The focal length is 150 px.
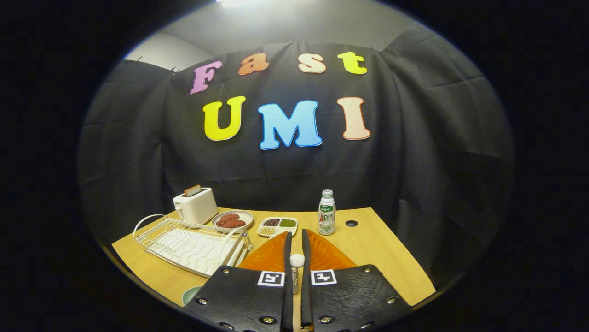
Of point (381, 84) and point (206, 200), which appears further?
point (381, 84)

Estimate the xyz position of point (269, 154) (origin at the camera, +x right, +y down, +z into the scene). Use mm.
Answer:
(-161, -110, 801)

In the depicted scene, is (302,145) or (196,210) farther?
(302,145)

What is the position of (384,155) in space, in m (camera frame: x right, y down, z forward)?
(0.487, -0.110, 0.759)

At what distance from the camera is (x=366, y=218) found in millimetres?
613

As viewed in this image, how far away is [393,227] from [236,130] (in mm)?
1154

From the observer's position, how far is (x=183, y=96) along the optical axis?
71.4 cm

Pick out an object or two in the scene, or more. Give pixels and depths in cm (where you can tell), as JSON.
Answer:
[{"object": "bottle", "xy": [327, 212], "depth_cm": 48.7}, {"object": "toaster", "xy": [195, 205], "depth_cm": 52.4}, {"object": "wire rack", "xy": [193, 244]}, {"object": "divided tray", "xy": [277, 226], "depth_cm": 56.7}, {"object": "table", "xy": [382, 248], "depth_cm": 37.2}, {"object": "orange plate", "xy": [329, 253]}]

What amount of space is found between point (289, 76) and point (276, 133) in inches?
16.49

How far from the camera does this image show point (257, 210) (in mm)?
849

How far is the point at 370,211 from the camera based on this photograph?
2.225 feet

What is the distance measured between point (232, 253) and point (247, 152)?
617mm

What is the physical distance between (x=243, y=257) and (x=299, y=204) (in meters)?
0.51

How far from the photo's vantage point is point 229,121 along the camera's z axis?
0.77 meters

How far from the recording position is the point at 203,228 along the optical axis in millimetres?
455

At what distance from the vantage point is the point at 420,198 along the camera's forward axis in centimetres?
58.7

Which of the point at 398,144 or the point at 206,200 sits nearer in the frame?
the point at 206,200

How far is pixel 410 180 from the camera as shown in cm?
65.8
